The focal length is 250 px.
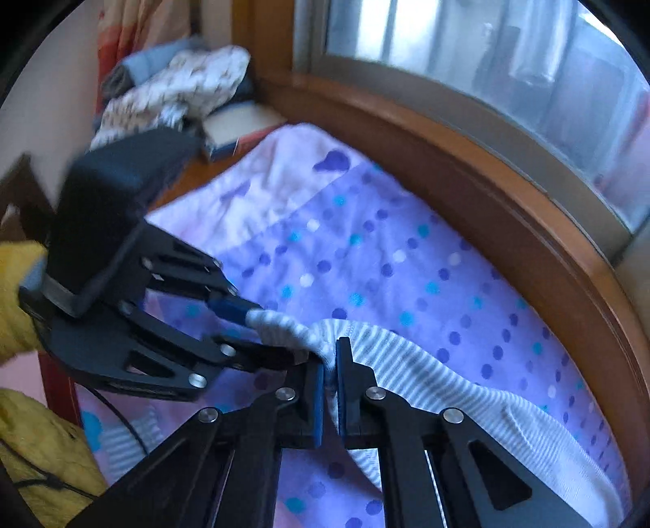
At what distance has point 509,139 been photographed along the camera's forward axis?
0.25 m

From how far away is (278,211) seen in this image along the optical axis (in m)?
0.27

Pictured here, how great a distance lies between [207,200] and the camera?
283 mm

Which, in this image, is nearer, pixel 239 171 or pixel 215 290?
pixel 215 290

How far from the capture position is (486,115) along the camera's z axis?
25.9 cm

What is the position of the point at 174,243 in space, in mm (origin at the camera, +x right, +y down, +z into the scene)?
(-97, -20, 138)

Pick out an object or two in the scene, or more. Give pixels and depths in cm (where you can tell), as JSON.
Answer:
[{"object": "striped garment", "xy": [427, 378], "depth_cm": 17.4}, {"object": "wooden window ledge", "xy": [508, 211]}, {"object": "dotted purple bedsheet", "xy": [366, 260], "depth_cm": 24.4}]

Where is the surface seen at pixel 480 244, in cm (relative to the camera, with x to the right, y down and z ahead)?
(18.4, -3.6, 25.8)

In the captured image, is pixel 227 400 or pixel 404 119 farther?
pixel 404 119

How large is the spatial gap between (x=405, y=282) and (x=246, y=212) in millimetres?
189

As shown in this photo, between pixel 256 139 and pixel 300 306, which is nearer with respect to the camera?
pixel 300 306

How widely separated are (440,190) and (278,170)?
0.21 m

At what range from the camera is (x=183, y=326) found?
0.639 ft

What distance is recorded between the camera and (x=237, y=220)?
0.26 meters

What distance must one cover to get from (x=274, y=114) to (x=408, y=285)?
407mm

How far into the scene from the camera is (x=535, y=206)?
0.21m

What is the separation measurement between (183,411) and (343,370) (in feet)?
0.50

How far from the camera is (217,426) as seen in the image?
0.198 feet
